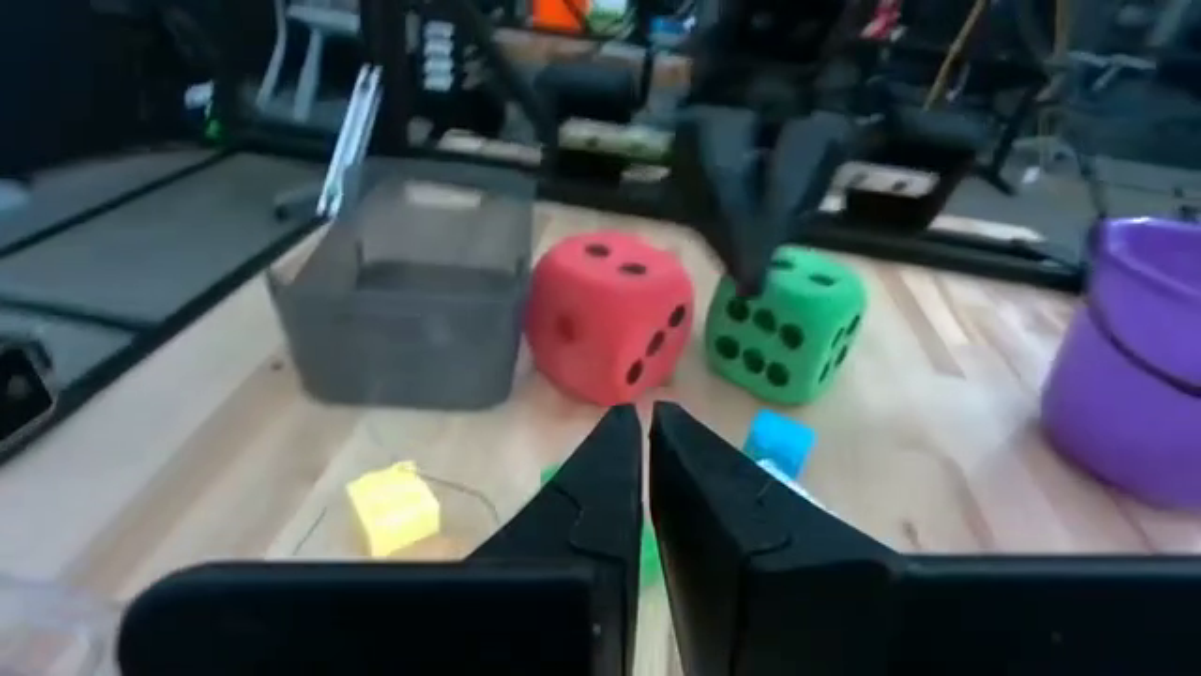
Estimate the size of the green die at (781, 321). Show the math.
True size ≈ 10.1 cm
Edge pixels: (748, 389), (816, 253)
Size in pixels = sqrt((816 - 748)^2 + (389 - 253)^2) = 152 px
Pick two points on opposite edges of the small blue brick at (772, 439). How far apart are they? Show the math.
True size ≈ 3.0 cm
Edge pixels: (751, 429), (805, 456)
Size in pixels = sqrt((805 - 751)^2 + (456 - 429)^2) = 60 px
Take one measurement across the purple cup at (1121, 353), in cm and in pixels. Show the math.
True size ≈ 16.0 cm
Edge pixels: (1121, 220), (1121, 487)
Size in pixels = 487 - 220 = 267 px
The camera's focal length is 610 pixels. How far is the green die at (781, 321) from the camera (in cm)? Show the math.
Depth = focal length * true size / size in pixels = 610 * 10.1 / 152 = 40.5 cm
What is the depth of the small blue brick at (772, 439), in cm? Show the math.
Depth = focal length * true size / size in pixels = 610 * 3.0 / 60 = 30.5 cm
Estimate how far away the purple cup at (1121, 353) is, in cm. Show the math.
Depth = focal length * true size / size in pixels = 610 * 16.0 / 267 = 36.6 cm
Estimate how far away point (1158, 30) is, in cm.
371.9
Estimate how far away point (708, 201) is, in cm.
25.1
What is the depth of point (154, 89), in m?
0.632
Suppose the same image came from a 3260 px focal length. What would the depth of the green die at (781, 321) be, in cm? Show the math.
Depth = focal length * true size / size in pixels = 3260 * 10.1 / 152 = 216.6 cm
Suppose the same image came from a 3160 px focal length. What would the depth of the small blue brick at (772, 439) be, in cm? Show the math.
Depth = focal length * true size / size in pixels = 3160 * 3.0 / 60 = 158.0 cm
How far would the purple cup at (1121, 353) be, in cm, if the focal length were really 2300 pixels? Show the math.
Depth = focal length * true size / size in pixels = 2300 * 16.0 / 267 = 137.8 cm
